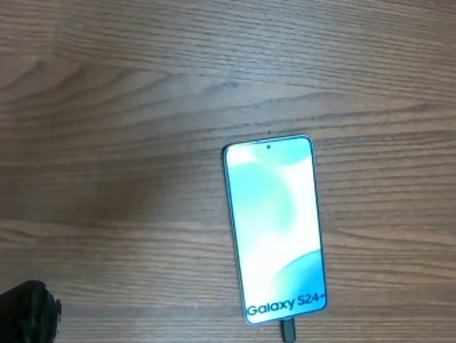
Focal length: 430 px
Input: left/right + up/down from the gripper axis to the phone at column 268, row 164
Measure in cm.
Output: Move 0.4 cm to the right and 9.5 cm down.
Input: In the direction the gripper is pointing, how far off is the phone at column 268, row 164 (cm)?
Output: The phone at column 268, row 164 is 24.9 cm ahead.
